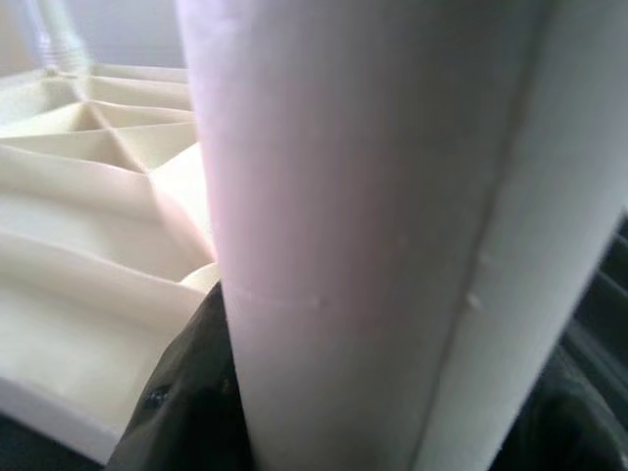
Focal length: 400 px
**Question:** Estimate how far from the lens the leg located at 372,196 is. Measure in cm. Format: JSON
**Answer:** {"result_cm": 4.6}

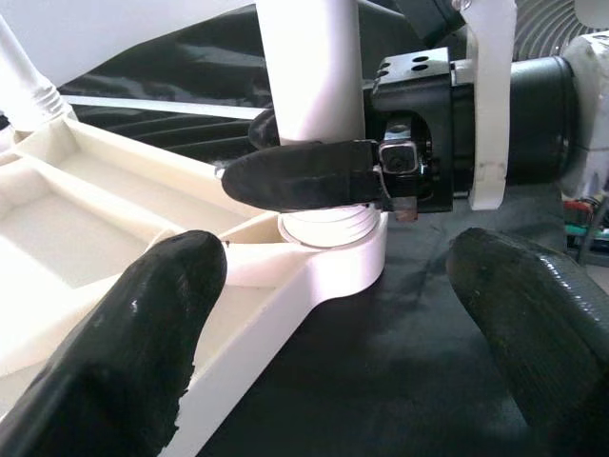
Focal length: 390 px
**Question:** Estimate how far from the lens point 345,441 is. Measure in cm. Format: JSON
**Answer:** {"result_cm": 14.7}

